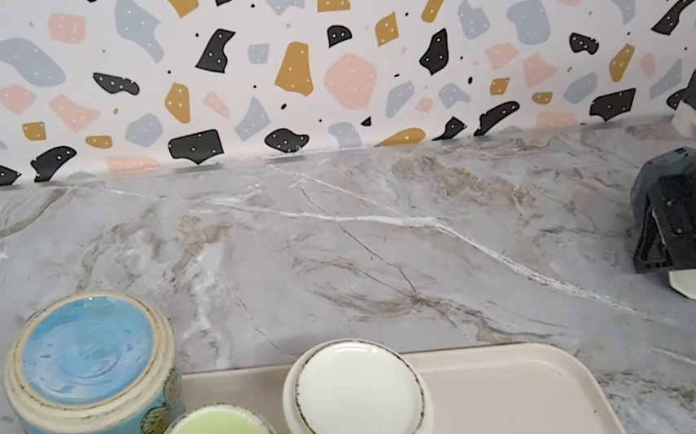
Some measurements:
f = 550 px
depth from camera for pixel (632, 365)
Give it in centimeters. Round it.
44 cm

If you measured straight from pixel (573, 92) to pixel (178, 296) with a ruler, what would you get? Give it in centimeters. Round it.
52 cm

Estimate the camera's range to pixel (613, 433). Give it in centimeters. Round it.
38 cm

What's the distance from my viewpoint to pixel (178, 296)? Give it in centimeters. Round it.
43 cm

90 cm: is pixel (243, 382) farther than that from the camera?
nope

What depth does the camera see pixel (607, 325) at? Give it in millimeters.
466 mm

